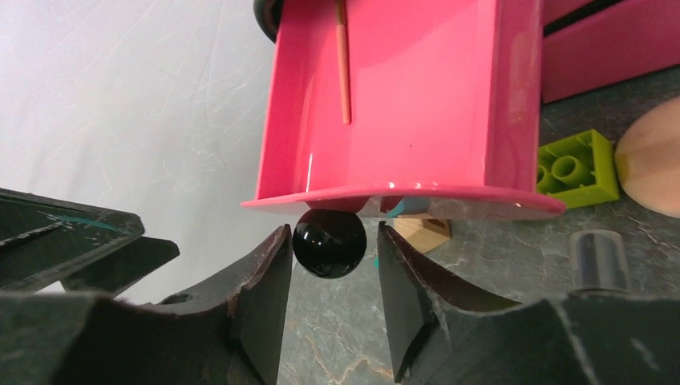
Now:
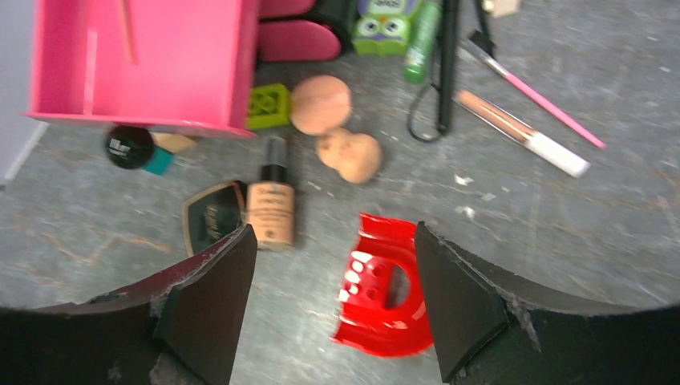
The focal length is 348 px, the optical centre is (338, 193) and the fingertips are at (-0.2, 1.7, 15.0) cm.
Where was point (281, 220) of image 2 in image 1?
out of view
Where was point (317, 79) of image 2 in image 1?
[676, 105]
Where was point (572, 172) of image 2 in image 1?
out of view
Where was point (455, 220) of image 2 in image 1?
out of view
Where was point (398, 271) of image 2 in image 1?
out of view
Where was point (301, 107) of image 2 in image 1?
[650, 164]
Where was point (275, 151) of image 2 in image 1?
[600, 257]
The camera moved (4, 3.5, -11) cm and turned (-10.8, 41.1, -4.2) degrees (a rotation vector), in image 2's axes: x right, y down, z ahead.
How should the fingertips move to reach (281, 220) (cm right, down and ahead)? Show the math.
In image 1: out of view, so can't triangulate
Depth by eye ≈ 27.4 cm
Right of the camera = (x - centre x) · depth / focal length = (281 - 338) · 27.4 / 348 = -4.5 cm
Down from the camera = (y - centre y) · depth / focal length = (220 - 193) · 27.4 / 348 = 2.1 cm
Offset = (right, down, depth) - fingertips = (-4.5, 2.1, 27.4) - (-0.2, 1.7, 15.0) = (-4.3, 0.4, 12.4) cm
Between the fingers? no
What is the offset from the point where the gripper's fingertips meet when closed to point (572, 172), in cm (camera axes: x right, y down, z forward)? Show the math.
In image 1: out of view, so can't triangulate
Depth by eye ≈ 23.4 cm
Right of the camera ≈ 15.9 cm
Down from the camera ≈ -1.4 cm
Offset = (right, down, depth) - fingertips = (15.9, -1.4, 23.4) - (-0.2, 1.7, 15.0) = (16.1, -3.1, 8.4) cm
Between the fingers? no
